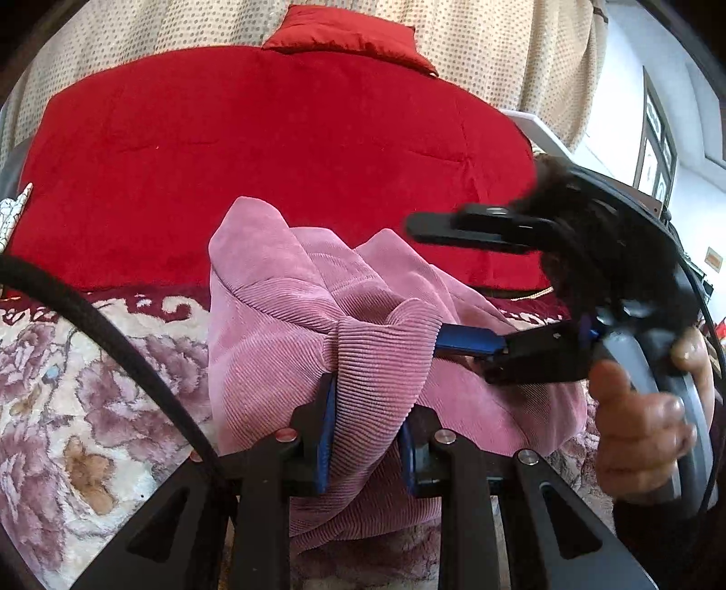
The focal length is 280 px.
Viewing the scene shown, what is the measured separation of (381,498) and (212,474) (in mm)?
76

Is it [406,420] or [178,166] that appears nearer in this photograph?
[406,420]

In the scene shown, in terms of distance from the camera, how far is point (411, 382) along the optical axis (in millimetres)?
103

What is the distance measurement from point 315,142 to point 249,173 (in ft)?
0.407

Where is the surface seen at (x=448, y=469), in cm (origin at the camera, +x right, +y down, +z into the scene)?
(2.5, 4.6, 6.9)

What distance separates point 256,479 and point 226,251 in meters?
0.165

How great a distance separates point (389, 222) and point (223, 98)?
391 mm

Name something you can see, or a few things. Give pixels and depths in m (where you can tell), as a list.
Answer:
- red pillow (345, 36)
- red quilt (272, 158): 0.382 m
- floral bedspread (67, 409)
- pink corduroy garment (318, 326): 0.138 m
- black cable (105, 336)

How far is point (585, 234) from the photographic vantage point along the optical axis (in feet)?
0.275

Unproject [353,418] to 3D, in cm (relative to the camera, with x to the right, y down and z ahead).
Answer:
(-0.3, 4.0, 9.9)

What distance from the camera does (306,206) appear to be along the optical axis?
39.9cm

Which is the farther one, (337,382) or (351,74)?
(351,74)

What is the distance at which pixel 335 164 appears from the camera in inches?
16.33

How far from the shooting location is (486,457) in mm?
73

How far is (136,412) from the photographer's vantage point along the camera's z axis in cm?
14.7

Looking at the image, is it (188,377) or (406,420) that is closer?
(406,420)

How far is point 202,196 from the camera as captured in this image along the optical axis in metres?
0.344

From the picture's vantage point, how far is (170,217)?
325 mm
